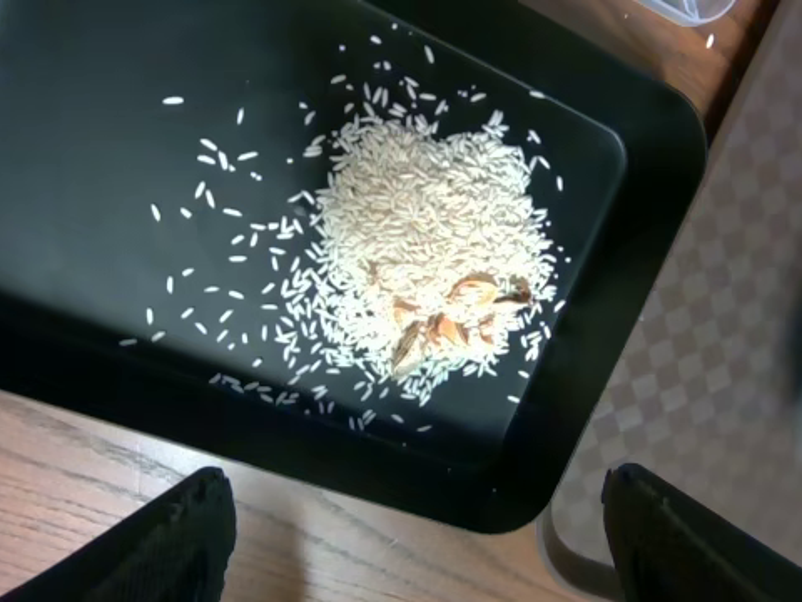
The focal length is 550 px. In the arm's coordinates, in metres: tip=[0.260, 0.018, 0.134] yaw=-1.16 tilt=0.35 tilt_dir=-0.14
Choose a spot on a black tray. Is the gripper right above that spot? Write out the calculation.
Black tray: at (12, 301)
Where the gripper would land: (350, 328)
Gap right in the picture ≈ -0.130 m
Gap up in the picture ≈ 0.014 m
Picture right, in the arm's axes = (cos(yaw), sin(yaw)) = (cos(-1.16), sin(-1.16)) = (0.399, -0.917)
Picture up, in the arm's axes = (-sin(yaw), cos(yaw)) = (0.917, 0.399)
Move = gap right × picture right + gap up × picture up = -0.130 × (0.399, -0.917) + 0.014 × (0.917, 0.399) = (-0.039, 0.125) m
Target = tip + move = (0.260, 0.018) + (-0.039, 0.125) = (0.221, 0.143) m
Length of the move = √((-0.039)² + 0.125²) = 0.131 m
Lined up (within 0.02 m)? 0.131 ≥ 0.02, so no
